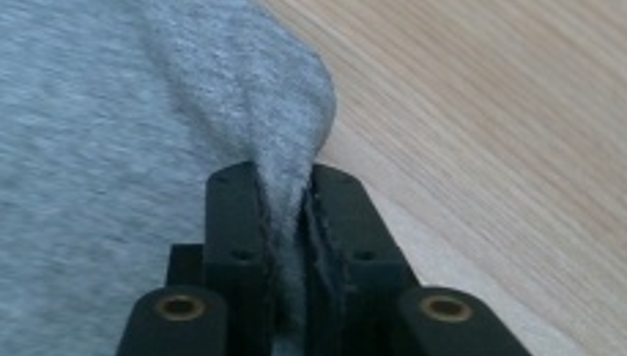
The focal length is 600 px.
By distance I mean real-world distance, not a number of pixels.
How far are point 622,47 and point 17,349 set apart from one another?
0.438 feet

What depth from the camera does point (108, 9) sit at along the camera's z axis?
111 millimetres

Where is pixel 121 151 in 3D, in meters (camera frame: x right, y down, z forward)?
(-0.034, -0.005, 0.103)

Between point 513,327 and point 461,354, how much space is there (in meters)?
0.060

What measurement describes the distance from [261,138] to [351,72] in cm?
3.8

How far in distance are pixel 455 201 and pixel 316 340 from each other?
0.050 m

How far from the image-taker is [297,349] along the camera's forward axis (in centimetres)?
9.3

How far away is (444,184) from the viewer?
0.411 ft

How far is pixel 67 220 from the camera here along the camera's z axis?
0.098 metres

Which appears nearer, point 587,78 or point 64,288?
point 64,288

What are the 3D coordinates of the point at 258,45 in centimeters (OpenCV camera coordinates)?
(-1.0, -2.3, 10.4)

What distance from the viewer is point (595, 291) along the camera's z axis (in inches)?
4.85

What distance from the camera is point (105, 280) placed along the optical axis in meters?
0.095

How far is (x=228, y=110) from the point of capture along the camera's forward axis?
0.337 feet

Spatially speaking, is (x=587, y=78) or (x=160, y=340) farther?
(x=587, y=78)

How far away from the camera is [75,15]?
0.110 m

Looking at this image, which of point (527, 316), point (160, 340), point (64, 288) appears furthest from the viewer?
point (527, 316)

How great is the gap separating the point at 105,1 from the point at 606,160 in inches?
4.14

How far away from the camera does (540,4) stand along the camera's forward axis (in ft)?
0.449

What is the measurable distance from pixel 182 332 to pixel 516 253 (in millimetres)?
80

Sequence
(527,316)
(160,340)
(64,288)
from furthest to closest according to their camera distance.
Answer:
1. (527,316)
2. (64,288)
3. (160,340)

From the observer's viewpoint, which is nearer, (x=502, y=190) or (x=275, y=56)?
(x=275, y=56)

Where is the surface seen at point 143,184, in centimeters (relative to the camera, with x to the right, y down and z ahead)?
(-3.0, 0.1, 10.1)
